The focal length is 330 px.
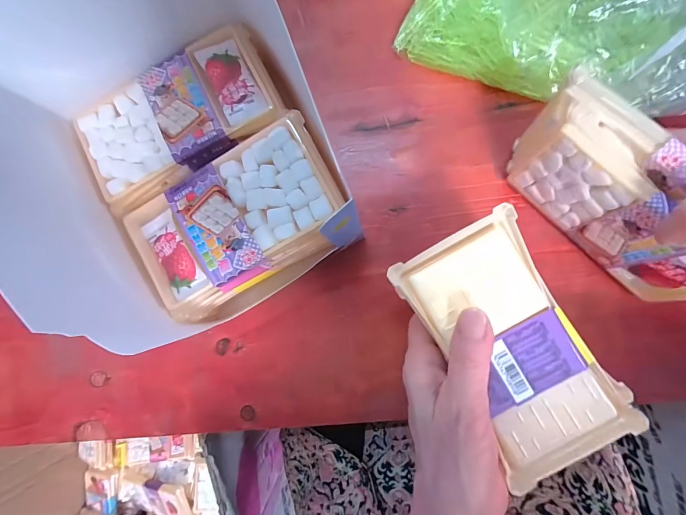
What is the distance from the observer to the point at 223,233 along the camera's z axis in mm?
201

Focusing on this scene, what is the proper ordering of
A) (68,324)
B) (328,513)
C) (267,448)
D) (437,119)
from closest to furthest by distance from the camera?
(68,324) → (437,119) → (328,513) → (267,448)

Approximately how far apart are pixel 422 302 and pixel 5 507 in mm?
680

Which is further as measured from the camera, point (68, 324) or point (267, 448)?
point (267, 448)

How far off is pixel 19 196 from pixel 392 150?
0.782 ft

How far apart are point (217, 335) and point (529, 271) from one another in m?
0.232

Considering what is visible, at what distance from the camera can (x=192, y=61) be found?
215mm

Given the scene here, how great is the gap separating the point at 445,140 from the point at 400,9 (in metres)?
0.118

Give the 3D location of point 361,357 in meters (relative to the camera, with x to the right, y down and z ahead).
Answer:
(0.015, 0.078, 0.256)

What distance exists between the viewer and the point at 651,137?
171 mm

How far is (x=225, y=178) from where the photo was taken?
20.3 centimetres

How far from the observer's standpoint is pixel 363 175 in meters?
0.266

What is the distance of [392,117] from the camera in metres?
0.269

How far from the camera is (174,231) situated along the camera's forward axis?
214mm

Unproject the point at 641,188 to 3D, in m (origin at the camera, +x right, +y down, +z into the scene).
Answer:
(0.157, -0.036, 0.173)

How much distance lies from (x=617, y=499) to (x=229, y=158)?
0.385m

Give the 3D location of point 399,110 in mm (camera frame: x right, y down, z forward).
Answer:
(47, -120, 269)

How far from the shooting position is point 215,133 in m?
0.206

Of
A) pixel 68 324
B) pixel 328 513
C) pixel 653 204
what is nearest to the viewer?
pixel 68 324

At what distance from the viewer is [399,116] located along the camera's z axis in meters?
0.269

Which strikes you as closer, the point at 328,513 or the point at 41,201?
the point at 41,201

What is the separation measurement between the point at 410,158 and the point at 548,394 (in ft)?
0.616
